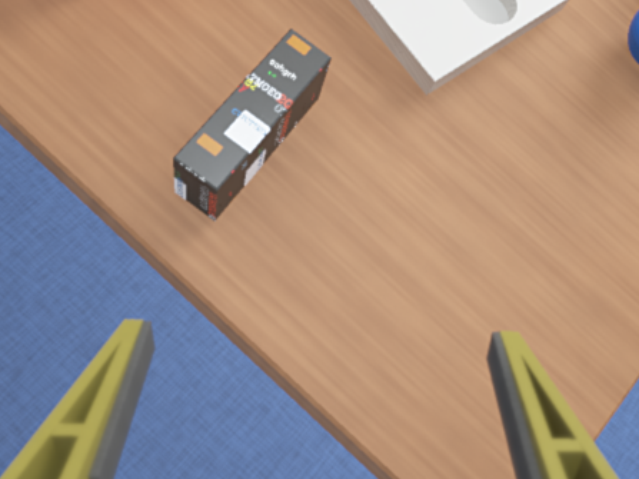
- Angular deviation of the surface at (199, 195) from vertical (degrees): 0 deg
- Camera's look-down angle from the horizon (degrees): 68 deg
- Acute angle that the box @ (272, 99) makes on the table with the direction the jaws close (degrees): 57 deg
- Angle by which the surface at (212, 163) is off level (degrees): 0 deg
